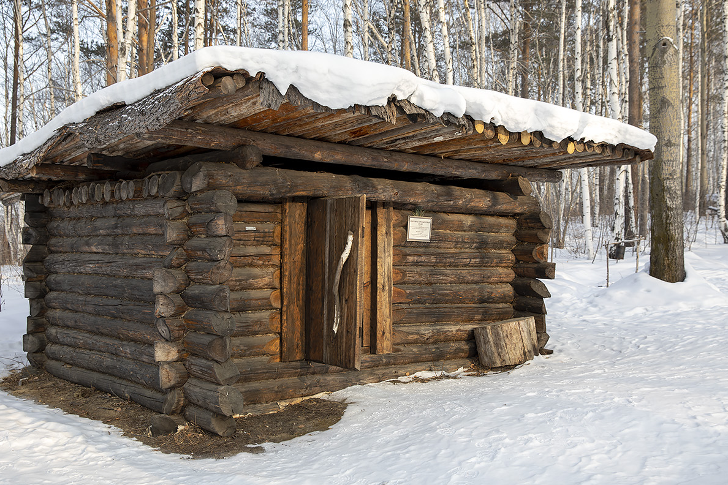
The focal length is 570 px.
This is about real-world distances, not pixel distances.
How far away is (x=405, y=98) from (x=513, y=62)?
1310cm

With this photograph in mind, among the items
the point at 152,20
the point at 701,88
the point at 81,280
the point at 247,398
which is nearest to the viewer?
the point at 247,398

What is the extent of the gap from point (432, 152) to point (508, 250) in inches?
95.1

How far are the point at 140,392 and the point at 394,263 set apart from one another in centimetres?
311

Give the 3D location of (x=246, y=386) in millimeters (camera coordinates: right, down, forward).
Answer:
(-1139, 1393, 5456)

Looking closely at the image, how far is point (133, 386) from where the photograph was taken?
5888 millimetres

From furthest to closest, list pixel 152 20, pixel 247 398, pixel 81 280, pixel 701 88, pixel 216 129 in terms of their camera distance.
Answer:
pixel 701 88 > pixel 152 20 > pixel 81 280 > pixel 247 398 > pixel 216 129

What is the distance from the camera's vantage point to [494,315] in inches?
303

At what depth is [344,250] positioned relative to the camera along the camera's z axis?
5.48 metres

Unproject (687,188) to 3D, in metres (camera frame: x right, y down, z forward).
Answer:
(14.26, -2.37, 25.18)

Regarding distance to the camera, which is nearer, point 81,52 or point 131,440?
point 131,440

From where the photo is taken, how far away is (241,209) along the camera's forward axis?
5.59 metres

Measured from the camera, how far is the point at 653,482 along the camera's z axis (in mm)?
3359

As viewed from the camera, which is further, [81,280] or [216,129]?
[81,280]

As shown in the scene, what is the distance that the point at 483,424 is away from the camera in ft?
15.0

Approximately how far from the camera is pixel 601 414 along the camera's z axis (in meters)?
4.49

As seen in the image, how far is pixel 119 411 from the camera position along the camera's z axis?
18.6 ft

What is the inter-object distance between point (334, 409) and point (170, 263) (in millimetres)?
2094

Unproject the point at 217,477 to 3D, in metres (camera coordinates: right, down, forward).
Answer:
(-1.04, 1.67, 4.03)

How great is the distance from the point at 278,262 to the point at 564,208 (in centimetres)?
1868

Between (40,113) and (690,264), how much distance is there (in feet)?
83.8

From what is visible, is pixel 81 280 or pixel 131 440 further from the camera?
pixel 81 280

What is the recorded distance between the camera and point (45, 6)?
17.3 metres
